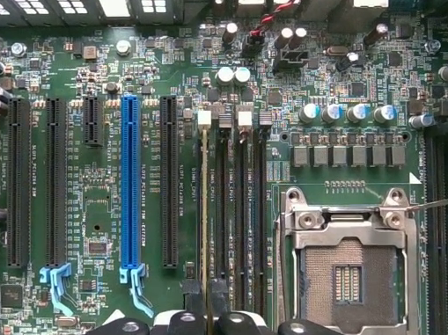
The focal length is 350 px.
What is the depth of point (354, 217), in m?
0.184
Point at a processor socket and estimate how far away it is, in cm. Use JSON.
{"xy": [348, 284], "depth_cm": 18.5}
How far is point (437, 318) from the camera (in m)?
0.183
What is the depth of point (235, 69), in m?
0.190
